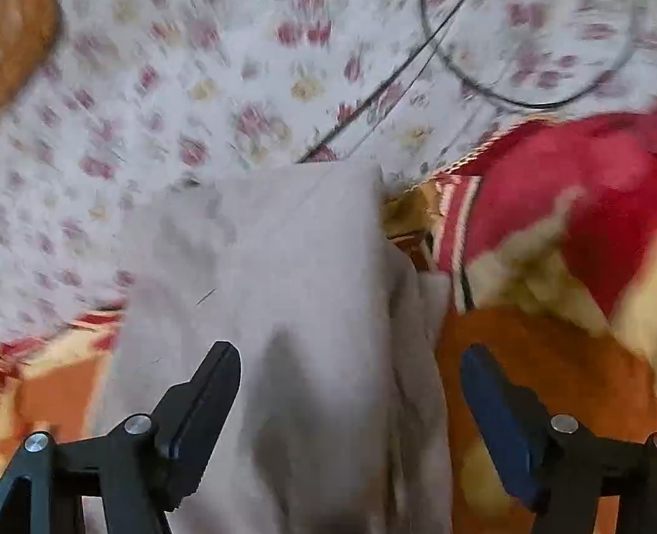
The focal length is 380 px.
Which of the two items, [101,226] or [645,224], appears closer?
[645,224]

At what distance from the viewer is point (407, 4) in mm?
250

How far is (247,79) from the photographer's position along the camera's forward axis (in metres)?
0.299

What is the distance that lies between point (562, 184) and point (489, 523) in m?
0.197

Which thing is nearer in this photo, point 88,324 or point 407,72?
point 407,72

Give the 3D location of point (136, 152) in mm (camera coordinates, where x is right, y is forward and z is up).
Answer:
(-195, 335, 112)

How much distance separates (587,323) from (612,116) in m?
0.135

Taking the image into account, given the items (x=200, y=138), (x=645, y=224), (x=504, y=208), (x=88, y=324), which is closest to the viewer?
(x=645, y=224)

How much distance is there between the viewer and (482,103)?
276 mm

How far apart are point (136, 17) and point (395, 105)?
0.899ft

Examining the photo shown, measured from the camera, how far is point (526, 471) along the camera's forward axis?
6.3cm

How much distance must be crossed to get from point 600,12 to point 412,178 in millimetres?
242

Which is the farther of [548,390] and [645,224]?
[548,390]

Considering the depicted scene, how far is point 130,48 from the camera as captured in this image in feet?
0.994

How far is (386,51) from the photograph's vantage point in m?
0.267

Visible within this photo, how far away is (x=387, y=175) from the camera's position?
0.318 metres

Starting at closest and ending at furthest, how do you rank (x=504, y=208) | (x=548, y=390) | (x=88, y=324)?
(x=548, y=390)
(x=504, y=208)
(x=88, y=324)

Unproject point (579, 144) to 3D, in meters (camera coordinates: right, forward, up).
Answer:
(0.156, 0.189, 0.074)

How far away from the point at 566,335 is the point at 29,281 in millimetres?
605

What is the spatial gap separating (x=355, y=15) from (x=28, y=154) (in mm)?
419

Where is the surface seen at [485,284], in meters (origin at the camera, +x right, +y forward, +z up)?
(0.102, 0.234, -0.012)

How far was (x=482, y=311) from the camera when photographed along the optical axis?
0.232m

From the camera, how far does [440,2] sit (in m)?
0.241
